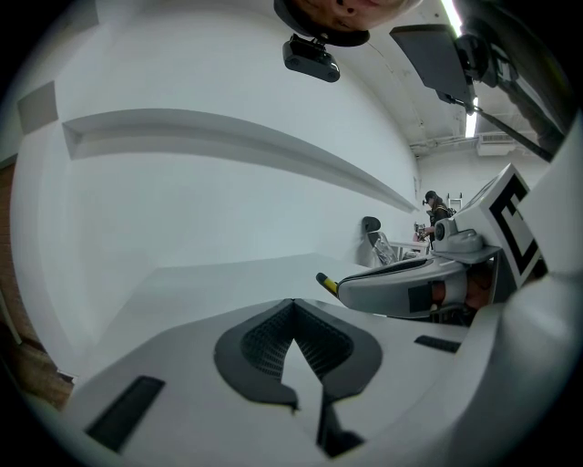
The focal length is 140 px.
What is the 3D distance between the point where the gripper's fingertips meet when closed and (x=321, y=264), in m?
0.692

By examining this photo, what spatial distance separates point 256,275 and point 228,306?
244 millimetres

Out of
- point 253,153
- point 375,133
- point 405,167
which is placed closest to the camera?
point 253,153

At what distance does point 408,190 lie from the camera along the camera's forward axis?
219.7 cm

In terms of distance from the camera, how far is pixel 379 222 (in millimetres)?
1446

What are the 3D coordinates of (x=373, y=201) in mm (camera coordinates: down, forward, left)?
(-409, 1564, -1021)

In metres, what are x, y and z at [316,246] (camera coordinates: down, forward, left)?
(0.104, 1.054, -0.190)

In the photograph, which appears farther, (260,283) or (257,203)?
(257,203)

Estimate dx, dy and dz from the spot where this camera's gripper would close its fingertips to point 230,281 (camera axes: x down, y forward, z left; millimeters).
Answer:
(139, 397, 253)

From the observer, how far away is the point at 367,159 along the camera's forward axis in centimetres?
120.5

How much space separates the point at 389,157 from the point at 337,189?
1314mm

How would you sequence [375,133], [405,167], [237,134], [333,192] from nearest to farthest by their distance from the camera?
[237,134]
[333,192]
[375,133]
[405,167]

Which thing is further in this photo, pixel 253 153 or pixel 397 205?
pixel 397 205

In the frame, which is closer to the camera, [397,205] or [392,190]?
[392,190]

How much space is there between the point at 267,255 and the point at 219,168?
1.854 ft

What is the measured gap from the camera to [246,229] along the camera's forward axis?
73.9 centimetres

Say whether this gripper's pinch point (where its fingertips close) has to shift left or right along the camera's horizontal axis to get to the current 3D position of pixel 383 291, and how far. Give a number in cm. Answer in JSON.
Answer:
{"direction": "right", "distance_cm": 6.0}

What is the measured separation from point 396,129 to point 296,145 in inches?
120.21

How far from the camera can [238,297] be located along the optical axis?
402 millimetres

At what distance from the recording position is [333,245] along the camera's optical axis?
117.2cm

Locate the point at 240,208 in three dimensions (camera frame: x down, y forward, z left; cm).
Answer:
(-13.6, 71.1, 28.2)

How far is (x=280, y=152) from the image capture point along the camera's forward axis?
0.827m

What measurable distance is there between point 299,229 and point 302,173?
40.5 cm

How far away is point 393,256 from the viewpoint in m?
1.243

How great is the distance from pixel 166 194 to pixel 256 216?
0.477 m

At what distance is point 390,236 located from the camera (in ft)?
6.414

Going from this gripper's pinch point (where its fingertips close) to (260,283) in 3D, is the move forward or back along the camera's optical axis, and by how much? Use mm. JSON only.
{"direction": "forward", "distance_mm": 406}
